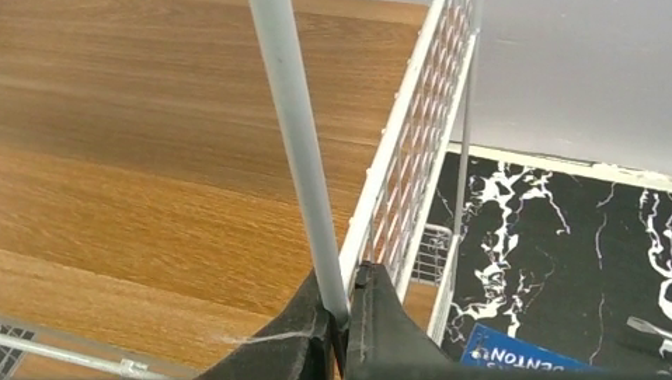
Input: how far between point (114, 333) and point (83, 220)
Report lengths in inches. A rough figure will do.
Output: 2 inches
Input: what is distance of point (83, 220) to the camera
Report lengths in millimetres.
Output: 227 millimetres
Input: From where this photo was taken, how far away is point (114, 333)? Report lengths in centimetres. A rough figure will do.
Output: 20 centimetres
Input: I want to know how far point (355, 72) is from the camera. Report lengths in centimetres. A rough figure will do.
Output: 26 centimetres
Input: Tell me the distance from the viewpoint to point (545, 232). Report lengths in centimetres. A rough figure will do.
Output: 49 centimetres
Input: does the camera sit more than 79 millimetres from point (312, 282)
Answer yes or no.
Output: yes
